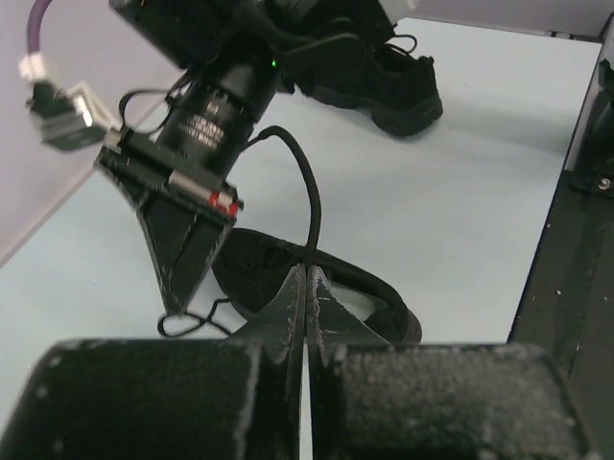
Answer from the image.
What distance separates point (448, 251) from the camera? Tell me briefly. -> Point (448, 251) sits about 47.8 centimeters away.
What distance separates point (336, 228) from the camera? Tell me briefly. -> Point (336, 228) sits about 52.2 centimeters away.
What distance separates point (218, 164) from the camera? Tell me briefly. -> Point (218, 164) sits about 25.8 centimeters away.
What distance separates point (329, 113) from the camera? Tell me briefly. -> Point (329, 113) sits about 64.1 centimeters away.
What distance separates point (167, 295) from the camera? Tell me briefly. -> Point (167, 295) sits about 26.1 centimeters away.
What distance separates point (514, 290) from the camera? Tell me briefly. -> Point (514, 290) sits about 43.8 centimeters away.
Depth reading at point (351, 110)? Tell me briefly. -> Roughly 63.6 centimeters.
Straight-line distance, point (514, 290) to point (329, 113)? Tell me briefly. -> About 39.8 centimeters, straight-line.
